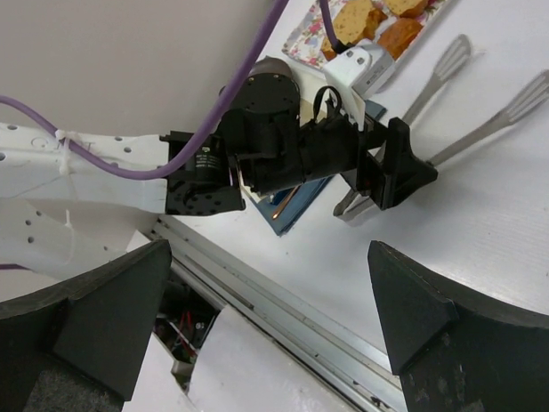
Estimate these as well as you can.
### Pixel (36,396) closer than pixel (162,161)?
yes

### Say how much deeper pixel (332,231) sits than pixel (503,217). Give it in inches.
5.1 inches more distance.

### Is pixel (449,130) at less than 12 inches from the camera?
no

